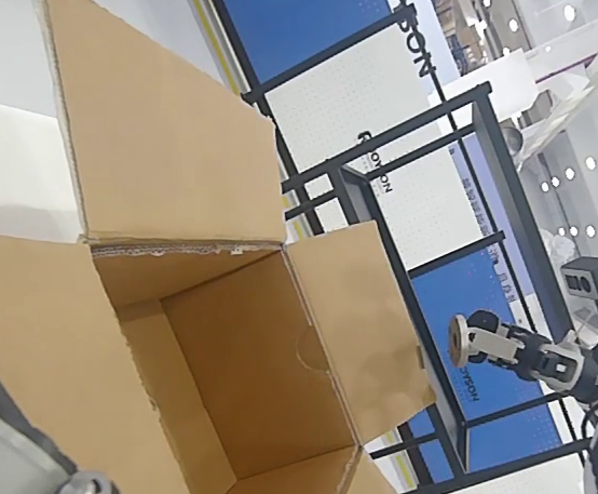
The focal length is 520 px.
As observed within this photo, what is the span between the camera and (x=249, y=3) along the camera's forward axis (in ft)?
11.118

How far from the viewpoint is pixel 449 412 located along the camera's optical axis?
4.094 ft

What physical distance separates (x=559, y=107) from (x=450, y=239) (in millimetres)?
3982

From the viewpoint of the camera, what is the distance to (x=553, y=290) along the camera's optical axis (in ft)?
3.433

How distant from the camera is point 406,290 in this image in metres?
1.425

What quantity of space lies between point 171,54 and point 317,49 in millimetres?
3136

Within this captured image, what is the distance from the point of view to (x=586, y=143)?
21.179ft

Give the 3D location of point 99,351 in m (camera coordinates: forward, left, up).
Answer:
(0.211, 0.078, -0.041)

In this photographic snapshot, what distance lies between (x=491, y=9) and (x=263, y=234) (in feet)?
22.283

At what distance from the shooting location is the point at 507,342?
20.77 inches

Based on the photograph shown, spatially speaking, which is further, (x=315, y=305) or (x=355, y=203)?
(x=355, y=203)

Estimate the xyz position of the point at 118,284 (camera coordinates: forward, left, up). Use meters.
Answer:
(0.420, 0.138, -0.030)

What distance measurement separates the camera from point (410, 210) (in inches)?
126.19

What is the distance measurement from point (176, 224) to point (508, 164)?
0.896 meters

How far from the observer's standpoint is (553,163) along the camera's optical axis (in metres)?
6.659

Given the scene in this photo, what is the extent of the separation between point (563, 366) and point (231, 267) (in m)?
0.355

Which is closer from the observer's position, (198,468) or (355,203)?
(198,468)

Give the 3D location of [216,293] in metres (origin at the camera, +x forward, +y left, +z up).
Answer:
(0.563, 0.087, -0.049)

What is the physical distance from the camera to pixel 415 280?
10.543ft

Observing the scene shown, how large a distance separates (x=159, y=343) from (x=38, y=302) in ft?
1.214
